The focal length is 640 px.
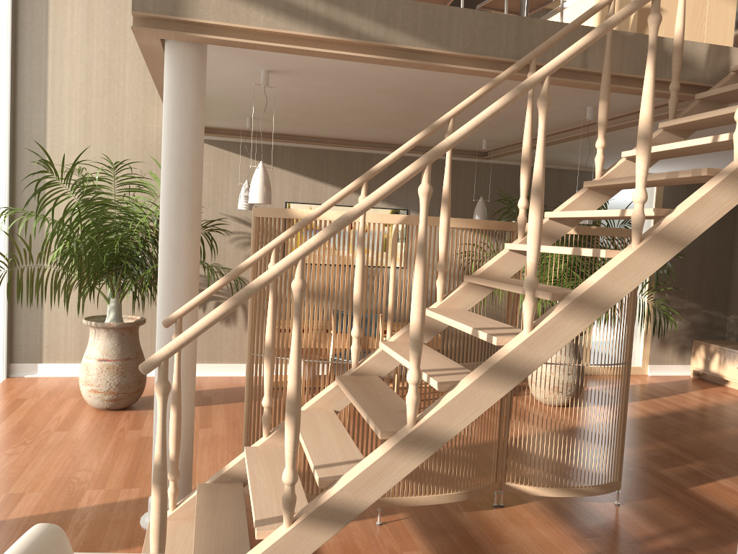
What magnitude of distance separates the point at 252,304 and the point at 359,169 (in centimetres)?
358

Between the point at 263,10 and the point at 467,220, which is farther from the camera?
the point at 467,220

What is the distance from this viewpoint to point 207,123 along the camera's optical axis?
19.8ft

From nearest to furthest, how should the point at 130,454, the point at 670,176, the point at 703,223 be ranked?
the point at 703,223 < the point at 670,176 < the point at 130,454

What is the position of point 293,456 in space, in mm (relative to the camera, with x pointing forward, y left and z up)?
(2135, 252, -601)

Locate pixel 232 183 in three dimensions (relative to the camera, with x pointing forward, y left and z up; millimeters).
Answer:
(6414, 1371, 937)

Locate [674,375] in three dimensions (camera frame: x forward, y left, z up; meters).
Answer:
(7.78, -3.72, -1.20)

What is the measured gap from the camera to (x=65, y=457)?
13.4ft

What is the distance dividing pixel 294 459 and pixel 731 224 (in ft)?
24.6

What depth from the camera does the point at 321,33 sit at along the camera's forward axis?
10.1ft

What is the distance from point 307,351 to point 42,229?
9.02ft

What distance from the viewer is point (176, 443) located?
295cm

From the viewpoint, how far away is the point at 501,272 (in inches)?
128

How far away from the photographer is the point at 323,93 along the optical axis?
4.41 meters

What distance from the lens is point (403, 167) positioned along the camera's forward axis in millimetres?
6817

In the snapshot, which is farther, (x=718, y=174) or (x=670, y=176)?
(x=670, y=176)

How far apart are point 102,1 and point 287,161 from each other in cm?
225

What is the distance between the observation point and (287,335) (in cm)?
334

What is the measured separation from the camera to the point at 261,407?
340cm

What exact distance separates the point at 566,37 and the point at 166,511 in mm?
2953

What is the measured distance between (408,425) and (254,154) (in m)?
4.74

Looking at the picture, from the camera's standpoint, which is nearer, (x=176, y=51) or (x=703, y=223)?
(x=703, y=223)

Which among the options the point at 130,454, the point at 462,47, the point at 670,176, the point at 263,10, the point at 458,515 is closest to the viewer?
the point at 670,176
